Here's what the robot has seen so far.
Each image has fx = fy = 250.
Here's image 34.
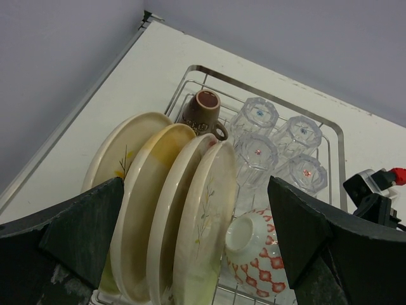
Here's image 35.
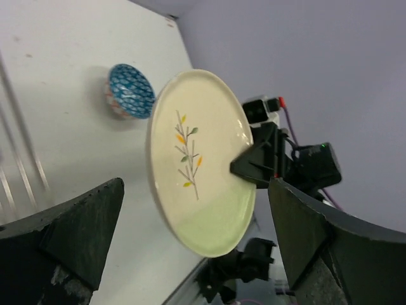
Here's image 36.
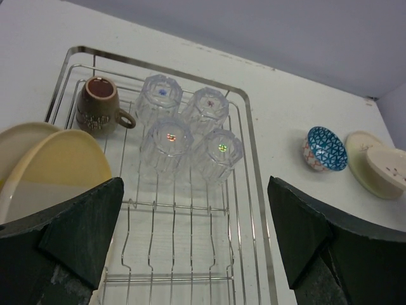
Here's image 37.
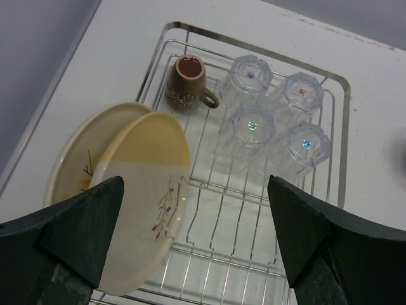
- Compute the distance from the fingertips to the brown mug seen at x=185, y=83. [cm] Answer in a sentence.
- The fingertips are 24.1cm from the brown mug seen at x=185, y=83.
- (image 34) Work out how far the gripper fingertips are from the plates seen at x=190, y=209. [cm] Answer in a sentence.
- It measures 6.4cm.
